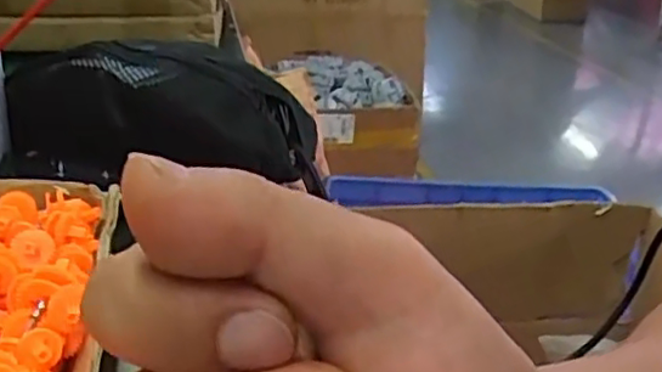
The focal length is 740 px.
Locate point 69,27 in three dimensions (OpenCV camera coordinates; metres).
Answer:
(-0.307, -0.186, 0.857)

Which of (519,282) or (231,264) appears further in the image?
(519,282)

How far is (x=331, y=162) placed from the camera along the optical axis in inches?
72.01

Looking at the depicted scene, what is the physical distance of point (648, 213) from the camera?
990 millimetres

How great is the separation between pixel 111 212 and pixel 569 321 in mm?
817

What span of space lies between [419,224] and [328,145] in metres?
0.899

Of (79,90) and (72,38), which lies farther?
(72,38)

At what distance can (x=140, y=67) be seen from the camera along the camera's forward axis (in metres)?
0.552

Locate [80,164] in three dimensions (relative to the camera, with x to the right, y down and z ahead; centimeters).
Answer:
(-19.1, -1.6, 55.9)

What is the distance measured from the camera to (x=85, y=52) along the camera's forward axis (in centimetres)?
56.1

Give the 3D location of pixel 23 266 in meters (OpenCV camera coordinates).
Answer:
(-0.151, 0.040, 0.360)

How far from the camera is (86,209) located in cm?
44.4

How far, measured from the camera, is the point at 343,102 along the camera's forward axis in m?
1.854

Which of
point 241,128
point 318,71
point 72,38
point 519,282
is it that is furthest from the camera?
point 318,71

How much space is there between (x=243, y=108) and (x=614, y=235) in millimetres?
659

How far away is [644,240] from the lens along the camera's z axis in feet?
3.348

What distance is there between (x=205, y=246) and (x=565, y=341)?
104.1cm

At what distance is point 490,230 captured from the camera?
956 millimetres

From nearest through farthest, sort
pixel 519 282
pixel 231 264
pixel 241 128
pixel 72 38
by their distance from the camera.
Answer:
pixel 231 264 → pixel 241 128 → pixel 72 38 → pixel 519 282

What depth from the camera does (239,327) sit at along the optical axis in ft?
0.452

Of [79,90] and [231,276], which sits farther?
[79,90]

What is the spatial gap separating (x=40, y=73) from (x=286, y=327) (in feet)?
1.663
